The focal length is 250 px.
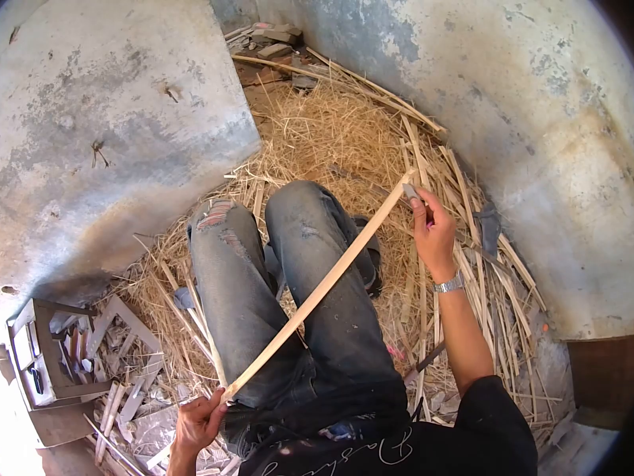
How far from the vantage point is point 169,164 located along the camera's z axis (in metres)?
0.651

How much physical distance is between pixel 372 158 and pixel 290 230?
2.063 ft

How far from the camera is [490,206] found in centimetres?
81.0

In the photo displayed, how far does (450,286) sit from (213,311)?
0.389 metres

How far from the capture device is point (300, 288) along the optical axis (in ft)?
1.316

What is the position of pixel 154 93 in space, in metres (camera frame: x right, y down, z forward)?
(-0.391, -0.357, 0.423)

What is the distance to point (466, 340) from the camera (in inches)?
13.78

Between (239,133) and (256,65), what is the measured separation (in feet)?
2.534

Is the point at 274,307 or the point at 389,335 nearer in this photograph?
the point at 274,307

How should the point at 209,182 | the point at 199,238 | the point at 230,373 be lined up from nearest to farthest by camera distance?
the point at 199,238 < the point at 230,373 < the point at 209,182

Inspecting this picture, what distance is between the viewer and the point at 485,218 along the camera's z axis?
81.6 centimetres

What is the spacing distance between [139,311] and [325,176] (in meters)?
0.987

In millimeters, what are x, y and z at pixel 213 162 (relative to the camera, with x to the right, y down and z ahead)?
(-361, -269, 781)

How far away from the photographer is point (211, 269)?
0.331 meters

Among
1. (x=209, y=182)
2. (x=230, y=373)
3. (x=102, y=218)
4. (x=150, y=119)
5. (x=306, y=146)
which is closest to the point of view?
(x=230, y=373)

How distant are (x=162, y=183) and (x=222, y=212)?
537 mm

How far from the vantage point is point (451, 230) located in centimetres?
36.5

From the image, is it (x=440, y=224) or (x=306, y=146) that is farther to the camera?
(x=306, y=146)

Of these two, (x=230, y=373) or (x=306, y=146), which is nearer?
(x=230, y=373)

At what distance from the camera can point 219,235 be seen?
1.076 ft

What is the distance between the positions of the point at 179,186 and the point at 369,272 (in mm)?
698

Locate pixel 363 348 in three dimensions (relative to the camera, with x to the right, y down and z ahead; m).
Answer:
(0.082, 0.185, 0.380)

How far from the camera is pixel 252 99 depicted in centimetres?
108.0
